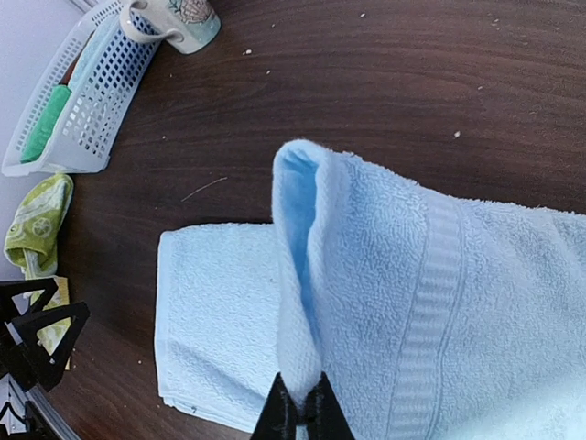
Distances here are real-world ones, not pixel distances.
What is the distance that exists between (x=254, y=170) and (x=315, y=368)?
0.211 metres

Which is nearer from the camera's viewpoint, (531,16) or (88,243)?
(531,16)

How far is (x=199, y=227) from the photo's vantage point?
25.8cm

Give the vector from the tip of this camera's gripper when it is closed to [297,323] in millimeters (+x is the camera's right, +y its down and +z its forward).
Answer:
(-2, -24, -5)

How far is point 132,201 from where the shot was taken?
32.7 cm

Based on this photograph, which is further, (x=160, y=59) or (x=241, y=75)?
(x=160, y=59)

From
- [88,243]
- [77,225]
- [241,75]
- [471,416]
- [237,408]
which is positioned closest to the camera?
[471,416]

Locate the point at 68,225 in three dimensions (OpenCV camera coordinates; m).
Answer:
(-0.344, 0.012, 0.378)

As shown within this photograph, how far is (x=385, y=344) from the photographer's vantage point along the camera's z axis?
0.133 metres

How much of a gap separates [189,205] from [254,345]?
5.77 inches

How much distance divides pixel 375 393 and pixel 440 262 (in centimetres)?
7.0

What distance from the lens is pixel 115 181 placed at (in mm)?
352

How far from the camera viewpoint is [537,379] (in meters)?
0.112

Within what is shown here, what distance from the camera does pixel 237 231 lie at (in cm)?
24.4

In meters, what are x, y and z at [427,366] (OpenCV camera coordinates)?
(0.063, 0.072, 0.131)

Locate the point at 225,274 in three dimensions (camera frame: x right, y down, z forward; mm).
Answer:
(-57, 45, 242)

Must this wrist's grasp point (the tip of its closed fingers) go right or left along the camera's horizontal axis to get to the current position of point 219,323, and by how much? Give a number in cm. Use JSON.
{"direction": "left", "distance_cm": 6.4}

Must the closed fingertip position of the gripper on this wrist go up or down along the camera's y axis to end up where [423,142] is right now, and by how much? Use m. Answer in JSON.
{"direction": "up", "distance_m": 0.112}

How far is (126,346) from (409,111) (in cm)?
35.1

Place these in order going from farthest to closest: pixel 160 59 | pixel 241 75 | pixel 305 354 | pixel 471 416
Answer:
pixel 160 59 > pixel 241 75 > pixel 471 416 > pixel 305 354

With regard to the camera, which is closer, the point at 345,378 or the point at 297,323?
the point at 297,323

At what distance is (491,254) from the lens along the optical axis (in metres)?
0.139

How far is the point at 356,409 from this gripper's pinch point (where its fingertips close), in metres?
0.053

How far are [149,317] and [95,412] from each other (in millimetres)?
166

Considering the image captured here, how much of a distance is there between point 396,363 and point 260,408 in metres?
0.125

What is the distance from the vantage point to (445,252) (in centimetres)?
14.1

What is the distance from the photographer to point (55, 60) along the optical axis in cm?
41.0
